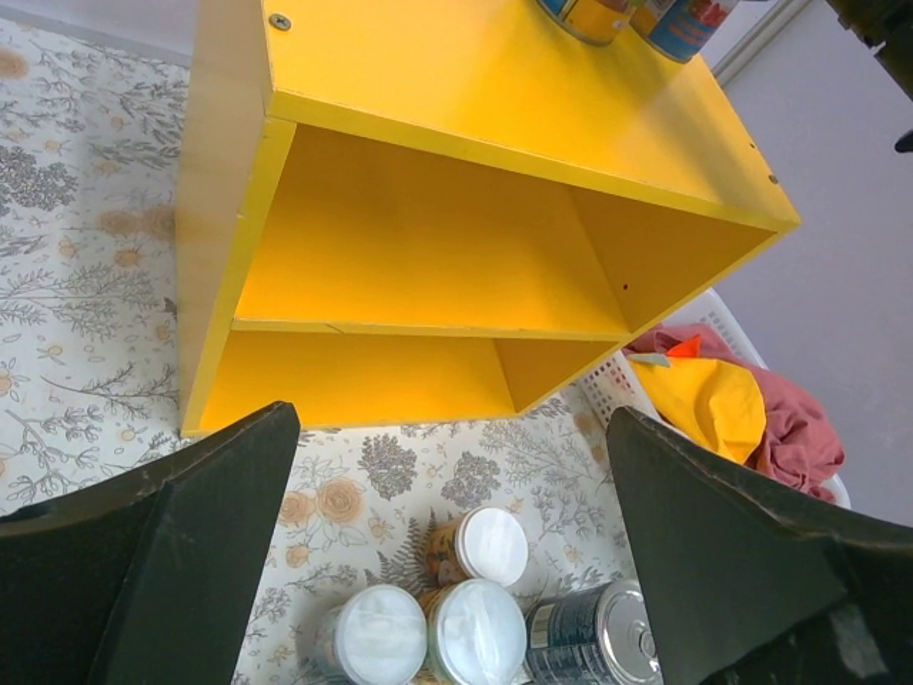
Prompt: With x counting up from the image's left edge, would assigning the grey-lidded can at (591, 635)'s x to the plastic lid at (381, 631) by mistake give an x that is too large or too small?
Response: too large

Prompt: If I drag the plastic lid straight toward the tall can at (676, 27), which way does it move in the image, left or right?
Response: right

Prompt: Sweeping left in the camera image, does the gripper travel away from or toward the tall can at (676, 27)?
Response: away from

